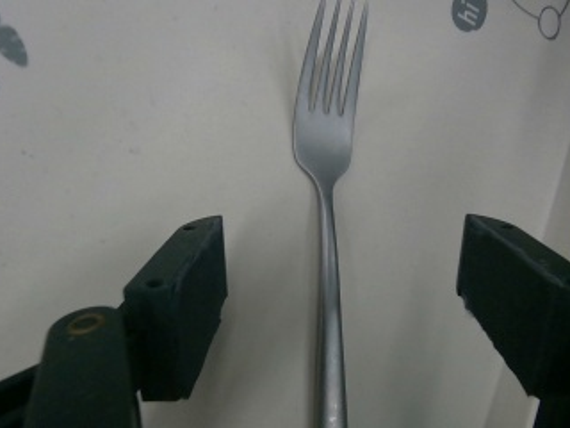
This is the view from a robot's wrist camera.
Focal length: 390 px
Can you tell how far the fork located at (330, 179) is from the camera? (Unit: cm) 14.6 centimetres
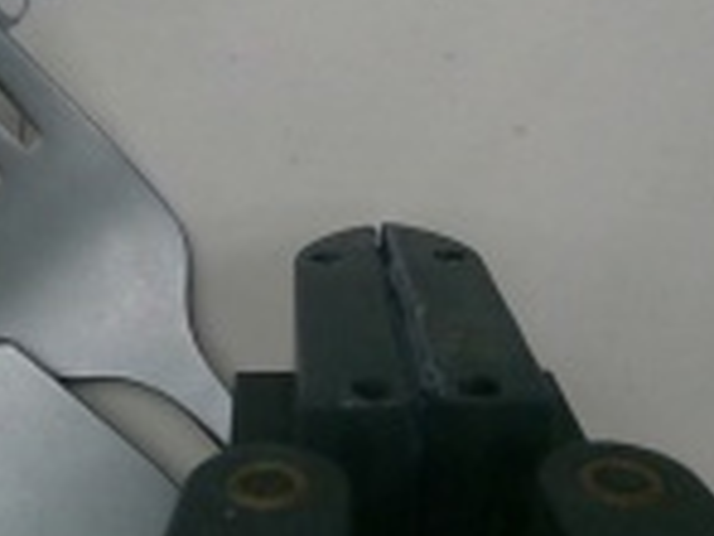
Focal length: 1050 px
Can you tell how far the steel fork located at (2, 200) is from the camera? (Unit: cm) 11.2 centimetres
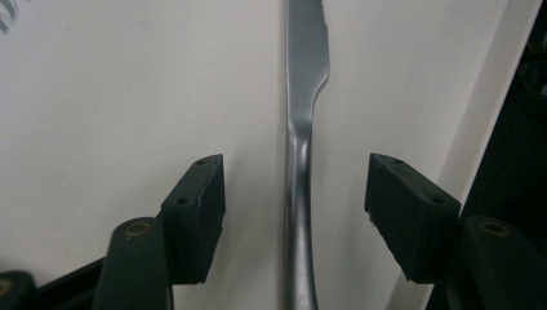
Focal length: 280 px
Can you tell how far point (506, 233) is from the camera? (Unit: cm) 6.3 centimetres
